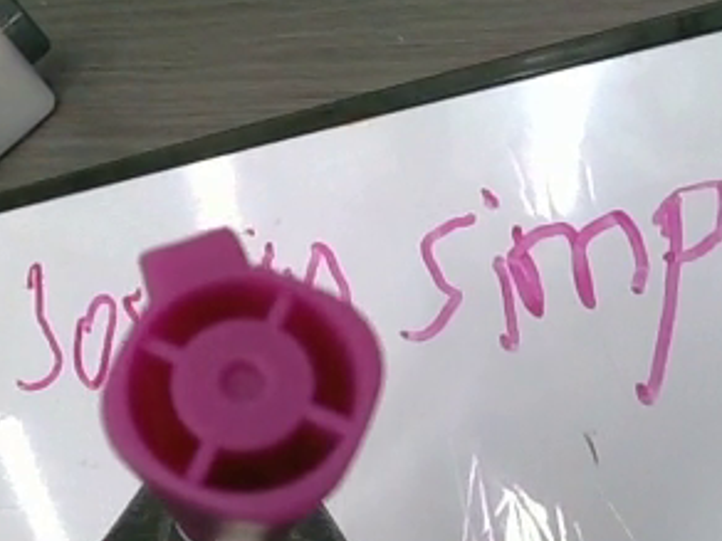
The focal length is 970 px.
(1) camera to point [547, 206] distance pls
Answer in centimetres.
Solution: Estimated at 21.1 centimetres.
(2) Which sits closer to the camera, point [683, 426] or point [77, 517], in this frame?
Solution: Closer: point [683, 426]
(3) Let me know the depth of point [671, 342]. Answer in centimetres.
Solution: Around 20.3 centimetres.
(4) From the camera's point of view, is point [530, 188] more than 36 centimetres away?
Solution: no
(5) distance from camera to point [696, 411] in centimetres?
Solution: Roughly 20.2 centimetres from the viewpoint.
